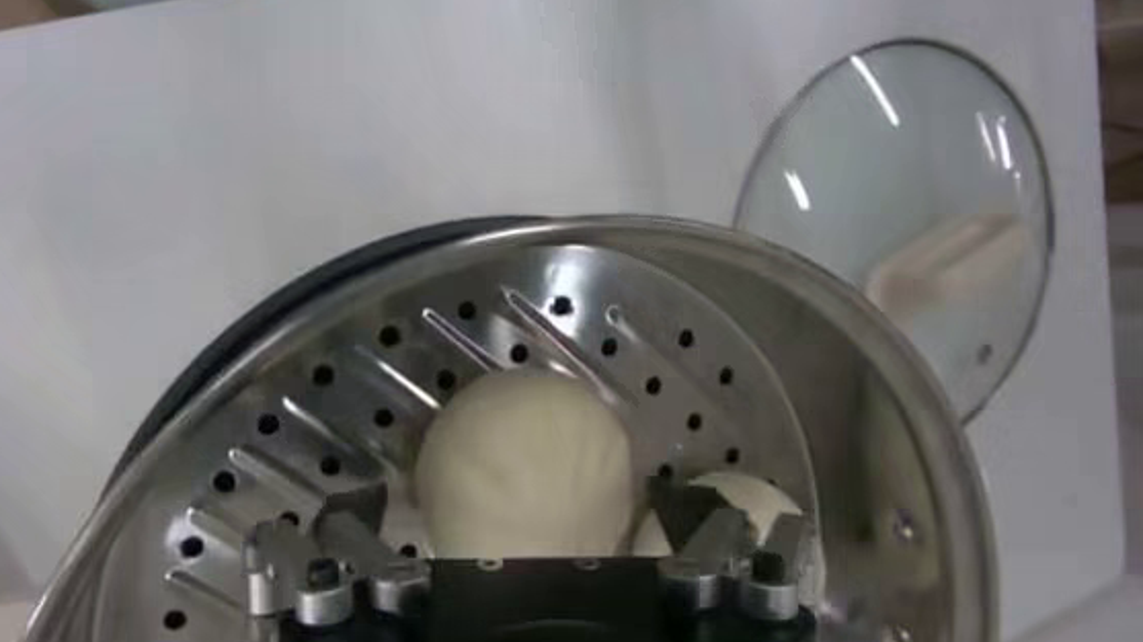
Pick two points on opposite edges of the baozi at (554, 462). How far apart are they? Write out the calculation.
Physical size ≈ 7.8 cm
Edges: (417, 462), (631, 462)
Apparent size = 631 - 417 = 214 px
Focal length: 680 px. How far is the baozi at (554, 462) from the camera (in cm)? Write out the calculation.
Depth = focal length × physical size / apparent size = 680 × 7.8 / 214 = 24.8 cm
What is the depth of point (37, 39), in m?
0.306
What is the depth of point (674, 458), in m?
0.266
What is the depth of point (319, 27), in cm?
34.4
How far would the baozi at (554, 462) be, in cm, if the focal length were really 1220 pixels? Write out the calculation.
Depth = focal length × physical size / apparent size = 1220 × 7.8 / 214 = 44.5 cm
